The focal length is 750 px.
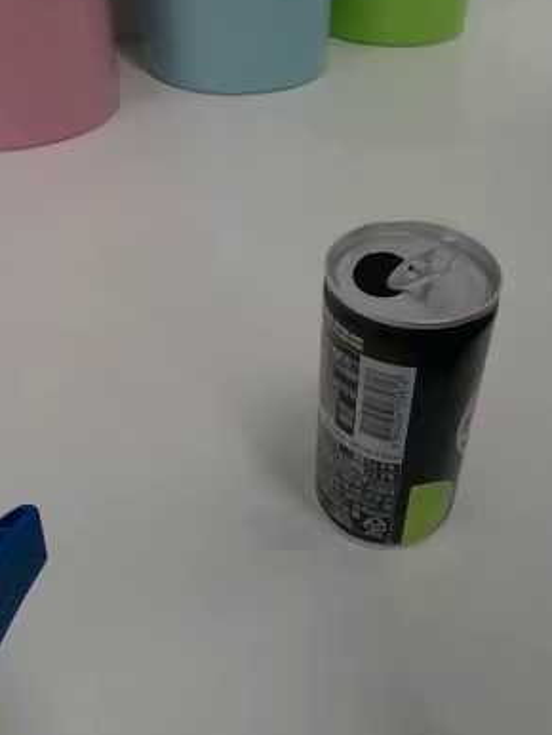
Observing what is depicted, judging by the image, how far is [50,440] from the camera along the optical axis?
30.7 cm

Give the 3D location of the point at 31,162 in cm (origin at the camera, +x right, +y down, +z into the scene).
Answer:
(-15.6, -13.2, 48.1)

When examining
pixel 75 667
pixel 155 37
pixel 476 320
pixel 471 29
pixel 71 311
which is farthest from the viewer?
pixel 471 29

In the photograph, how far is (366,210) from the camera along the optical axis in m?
0.433

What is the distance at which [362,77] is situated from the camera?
579 millimetres

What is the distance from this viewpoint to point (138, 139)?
50.3cm

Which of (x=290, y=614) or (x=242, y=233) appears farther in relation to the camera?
(x=242, y=233)

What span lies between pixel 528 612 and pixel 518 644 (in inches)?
0.49

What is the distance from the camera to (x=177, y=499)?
28.6 centimetres

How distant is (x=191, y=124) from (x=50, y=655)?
1.242 feet

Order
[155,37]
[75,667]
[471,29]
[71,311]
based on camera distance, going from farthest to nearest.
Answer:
1. [471,29]
2. [155,37]
3. [71,311]
4. [75,667]

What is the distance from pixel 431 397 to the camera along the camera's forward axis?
8.58 inches

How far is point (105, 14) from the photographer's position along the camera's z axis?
49.3 cm

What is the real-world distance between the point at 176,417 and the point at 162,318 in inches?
2.60

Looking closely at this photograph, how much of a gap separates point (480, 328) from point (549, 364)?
0.469 feet

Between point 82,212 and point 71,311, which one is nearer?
point 71,311

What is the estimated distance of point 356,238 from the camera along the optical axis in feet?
0.756

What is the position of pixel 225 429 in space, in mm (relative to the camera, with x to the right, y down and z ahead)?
(-20, 25, 310)

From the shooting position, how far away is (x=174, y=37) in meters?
0.534

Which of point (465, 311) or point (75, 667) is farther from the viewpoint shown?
point (75, 667)

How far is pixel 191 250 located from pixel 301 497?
6.85 inches

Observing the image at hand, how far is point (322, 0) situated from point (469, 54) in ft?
0.501

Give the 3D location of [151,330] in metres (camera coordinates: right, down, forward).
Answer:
(-0.058, -0.018, 0.356)
